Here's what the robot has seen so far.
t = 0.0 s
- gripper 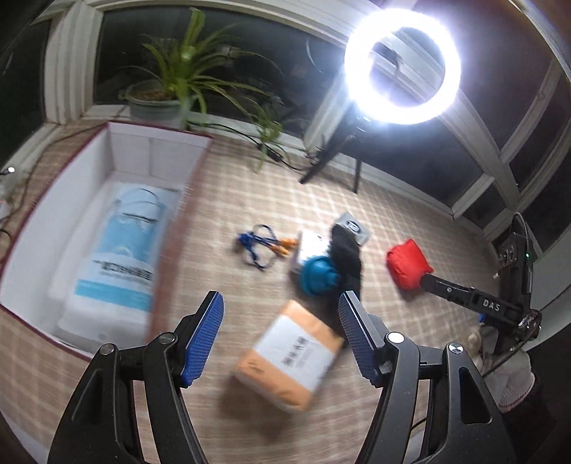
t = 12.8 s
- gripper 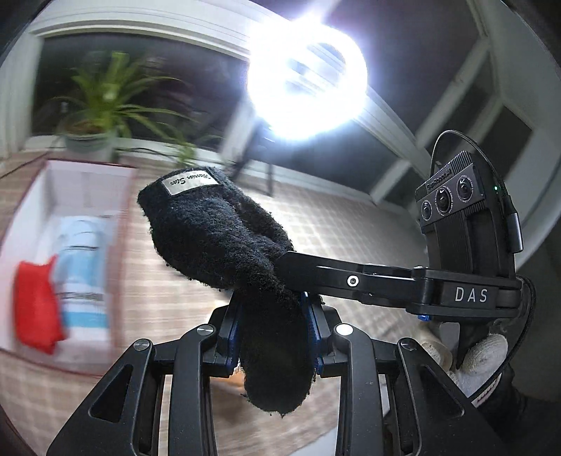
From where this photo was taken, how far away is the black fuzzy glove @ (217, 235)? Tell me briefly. About 11.3 cm from the camera.
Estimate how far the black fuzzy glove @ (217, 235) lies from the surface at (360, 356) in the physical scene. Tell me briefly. Roughly 8.9 cm in a straight line.
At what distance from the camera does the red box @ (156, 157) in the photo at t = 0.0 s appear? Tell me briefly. Roughly 30.1 cm.
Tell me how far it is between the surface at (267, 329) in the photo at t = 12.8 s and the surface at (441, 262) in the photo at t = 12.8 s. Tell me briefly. Straight line: 13.7 cm.
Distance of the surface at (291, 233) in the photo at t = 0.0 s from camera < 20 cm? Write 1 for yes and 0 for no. 0
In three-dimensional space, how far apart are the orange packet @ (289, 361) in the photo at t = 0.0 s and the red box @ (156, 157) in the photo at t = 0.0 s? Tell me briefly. Roughly 34.9 cm in a straight line.
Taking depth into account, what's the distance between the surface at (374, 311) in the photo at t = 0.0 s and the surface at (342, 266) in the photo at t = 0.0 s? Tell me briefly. It comes to 13.0 cm.
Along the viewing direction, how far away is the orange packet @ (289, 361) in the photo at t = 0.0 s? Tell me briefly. Estimated at 20.3 cm.
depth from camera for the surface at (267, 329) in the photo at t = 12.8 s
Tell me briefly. 9.8 cm.
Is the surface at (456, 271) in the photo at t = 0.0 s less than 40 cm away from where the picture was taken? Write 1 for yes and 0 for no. 0
